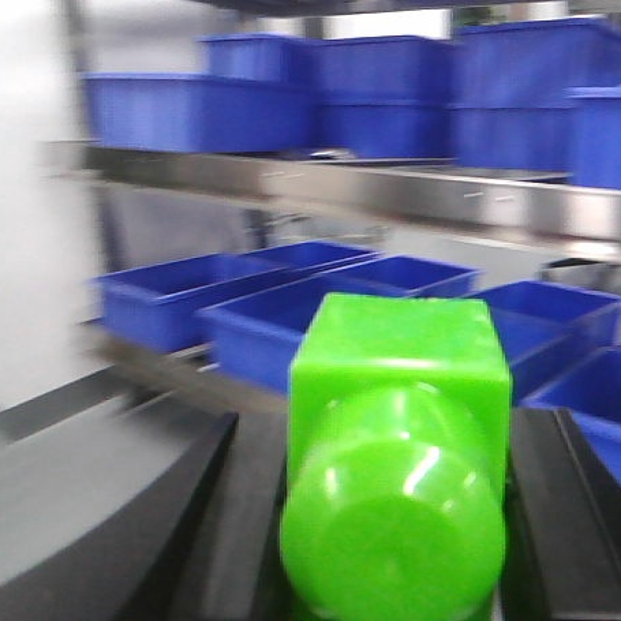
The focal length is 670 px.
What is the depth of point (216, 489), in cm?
9.7
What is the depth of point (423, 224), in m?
1.158
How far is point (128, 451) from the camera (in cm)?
203.5
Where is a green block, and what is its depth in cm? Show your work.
Location: (399, 430)
Endpoints: (289, 455), (508, 462)
Span in pixels = √((508 − 289)² + (462 − 455)²) = 219 px
Real span ≈ 3.1 cm
Distance from the camera = focal length × real span ÷ span in pixels = 670 × 3.1 ÷ 219 = 9.5 cm
